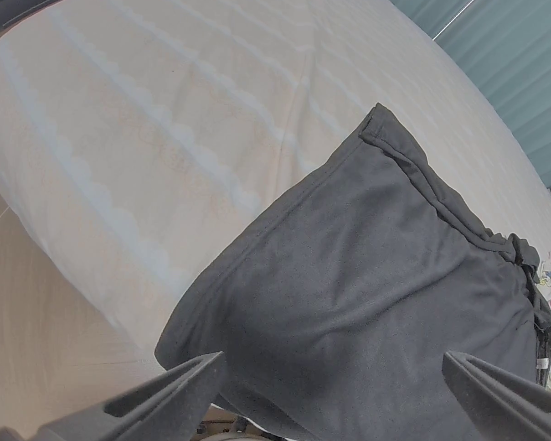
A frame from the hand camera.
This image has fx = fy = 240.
Prompt: Of point x=150, y=139 and point x=253, y=393, which one is farther from the camera?
Response: Point x=150, y=139

Prompt: Find which of point x=505, y=306 and point x=289, y=239 lies farther from the camera.
Response: Point x=505, y=306

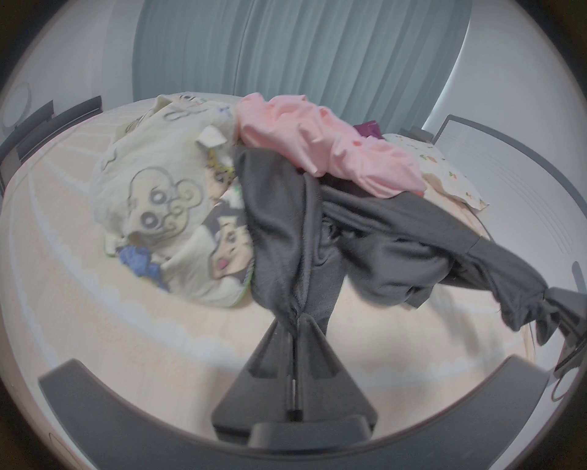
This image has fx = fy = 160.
Prompt: Of point x=360, y=241 and point x=382, y=124, which one is farther from the camera?
Response: Point x=382, y=124

Prompt: Find which of point x=195, y=287 and point x=305, y=126 lies farther from the camera.
Response: Point x=305, y=126

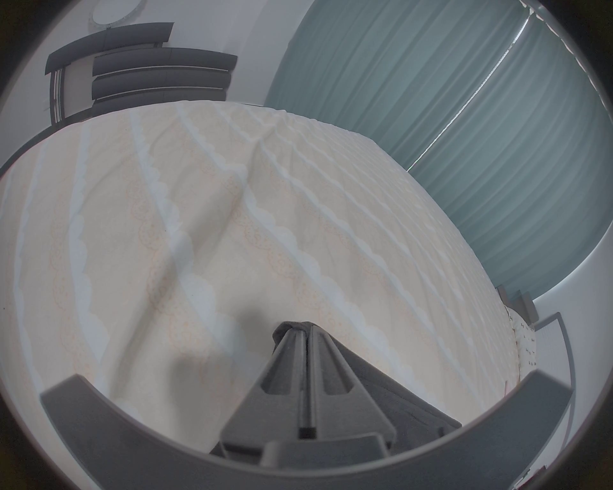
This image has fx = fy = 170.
Prompt: Of point x=271, y=274 and point x=249, y=359, which one is farther from the camera?
Response: Point x=271, y=274

Prompt: Find which of point x=438, y=275 and point x=207, y=378 lies farther from the camera.
Response: Point x=438, y=275

